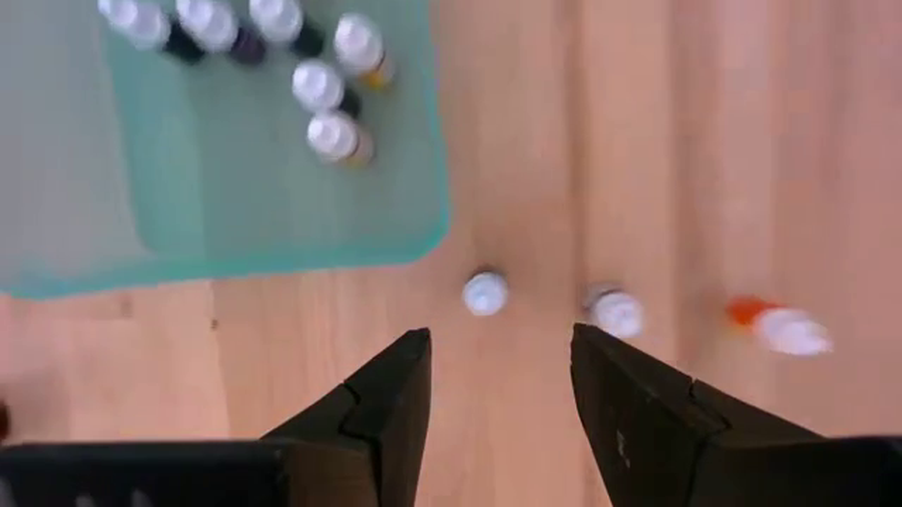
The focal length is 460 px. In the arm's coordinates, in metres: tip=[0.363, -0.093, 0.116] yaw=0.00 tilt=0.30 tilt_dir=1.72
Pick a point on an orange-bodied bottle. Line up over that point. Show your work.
Orange-bodied bottle: pixel (771, 324)
Where the gripper would land: (489, 293)
Error right in the image: about 0.120 m
Error up in the image: about -0.013 m
Image right, in the arm's axes = (cos(yaw), sin(yaw)) = (cos(0.00), sin(0.00)) = (1.000, 0.000)
Image up, in the arm's axes = (-sin(yaw), cos(yaw)) = (0.000, 1.000)
Move = error right * image right + error up * image up = 0.120 * (1.000, 0.000) + (-0.013) * (0.000, 1.000) = (0.120, -0.013) m
Target = tip + move = (0.363, -0.093) + (0.120, -0.013) = (0.483, -0.106) m
Distance to move = sqrt(0.120^2 + (-0.013)^2) = 0.121 m
Lined up already (within 0.02 m)? 0.121 >= 0.02, so no
